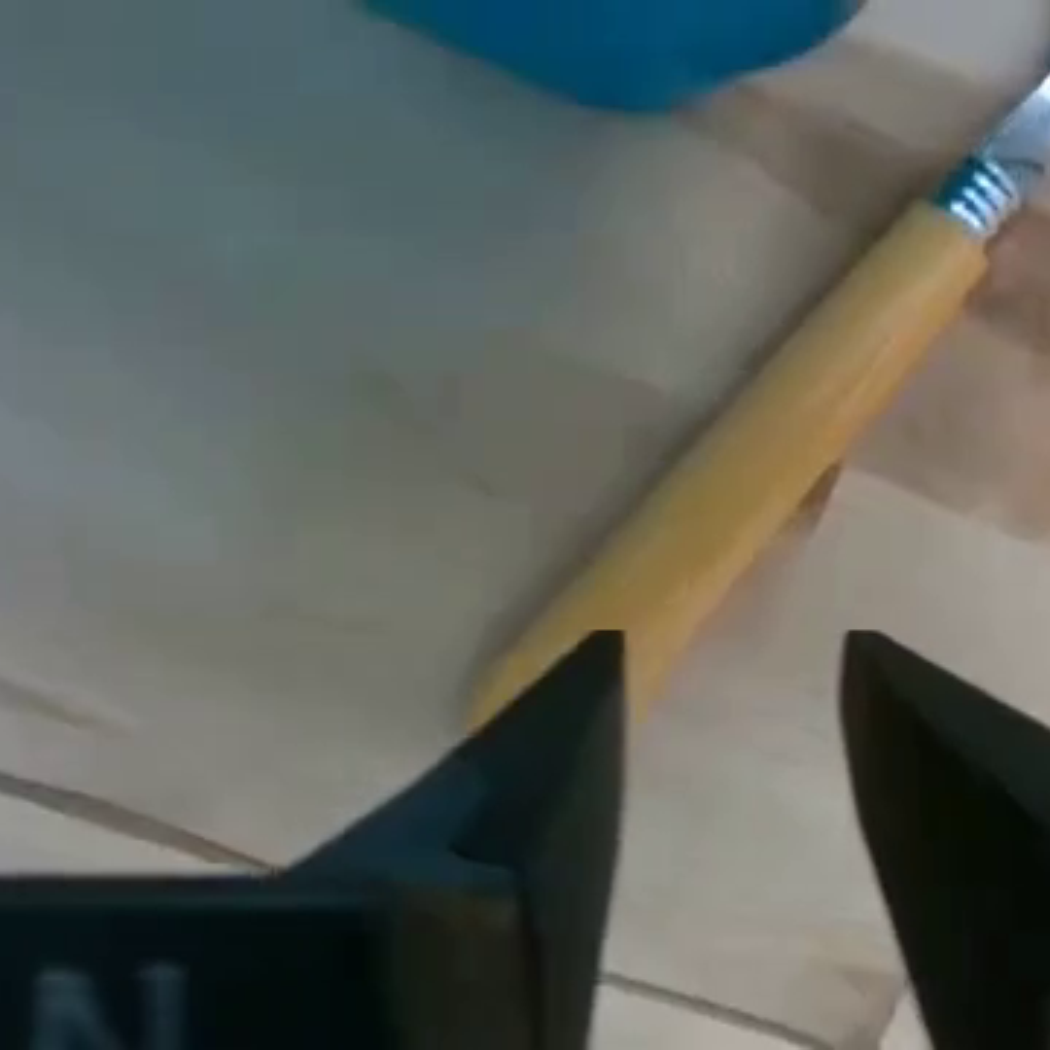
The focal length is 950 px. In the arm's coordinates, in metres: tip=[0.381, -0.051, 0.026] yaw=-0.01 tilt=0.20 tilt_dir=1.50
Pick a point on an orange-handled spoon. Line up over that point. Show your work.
Orange-handled spoon: pixel (756, 465)
Going straight down, the gripper lands at: (736, 605)
Error right in the picture ≈ 0.002 m
Error up in the picture ≈ 0.022 m
Picture right, in the arm's axes = (cos(yaw), sin(yaw)) = (cos(-0.01), sin(-0.01)) = (1.000, -0.010)
Picture up, in the arm's axes = (-sin(yaw), cos(yaw)) = (0.010, 1.000)
Move = error right × picture right + error up × picture up = 0.002 × (1.000, -0.010) + 0.022 × (0.010, 1.000) = (0.002, 0.022) m
Target = tip + move = (0.381, -0.051) + (0.002, 0.022) = (0.383, -0.029) m
Length of the move = √(0.002² + 0.022²) = 0.022 m
Already lined up (within 0.02 m)? 0.022 ≥ 0.02, so no
